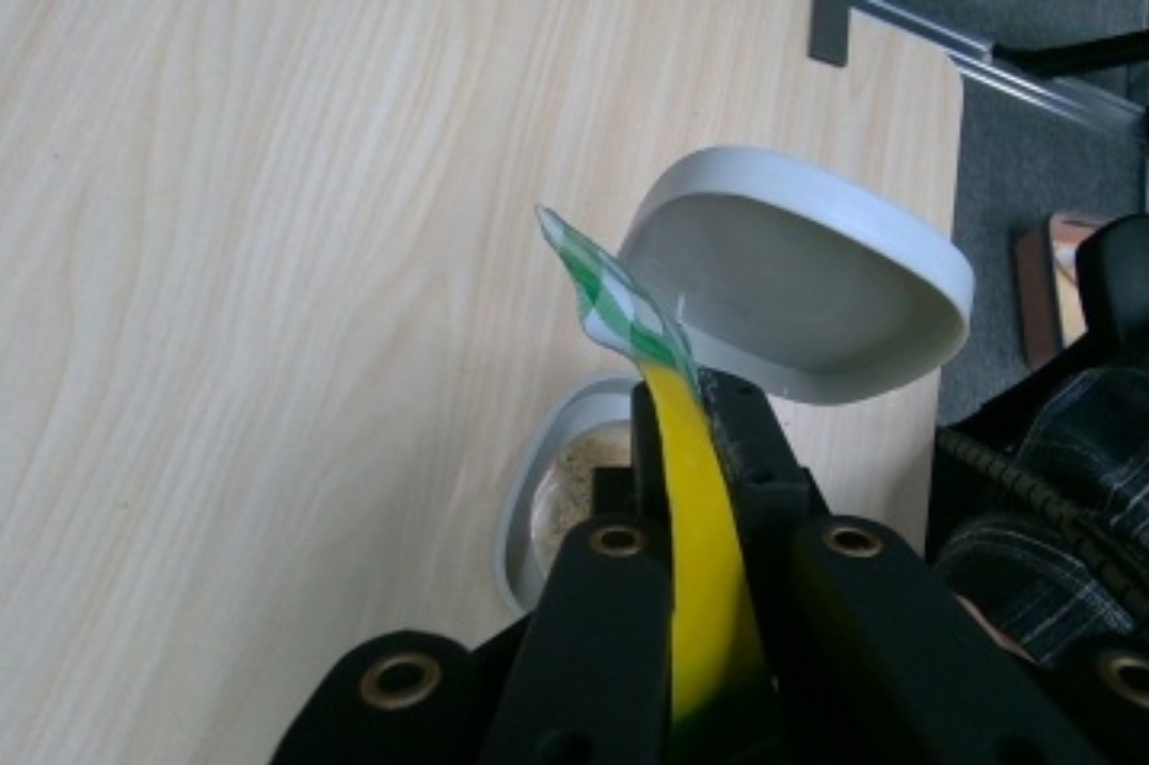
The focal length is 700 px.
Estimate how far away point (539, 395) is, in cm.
29.1
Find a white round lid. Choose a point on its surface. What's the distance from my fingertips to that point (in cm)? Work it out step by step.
Where the fingertips would meet: pixel (690, 430), depth ~ 11.4 cm
White round lid: pixel (817, 289), depth ~ 16.0 cm
Forward = object depth - fingertip depth = 16.0 - 11.4 = 4.6 cm
Right of the fingertips ~ 3.3 cm
Down from the fingertips ~ -2.9 cm
Total distance = sqrt(forward**2 + right**2 + down**2) = sqrt(4.6**2 + 3.3**2 + (-2.9)**2) = 6.4 cm
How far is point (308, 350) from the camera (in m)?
0.273
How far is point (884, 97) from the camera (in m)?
0.370
